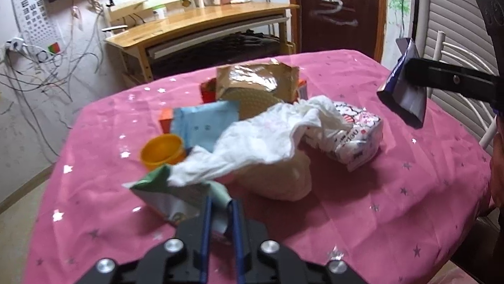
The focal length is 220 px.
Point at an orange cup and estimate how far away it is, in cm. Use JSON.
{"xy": [161, 150], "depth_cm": 20.1}
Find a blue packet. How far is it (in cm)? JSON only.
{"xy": [204, 123], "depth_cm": 20.3}
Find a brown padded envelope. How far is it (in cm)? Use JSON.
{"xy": [254, 80], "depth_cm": 19.4}
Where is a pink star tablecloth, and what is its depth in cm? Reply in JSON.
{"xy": [362, 199], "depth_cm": 14.7}
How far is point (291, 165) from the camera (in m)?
0.132
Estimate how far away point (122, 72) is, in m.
1.382
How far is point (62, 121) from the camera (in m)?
1.270
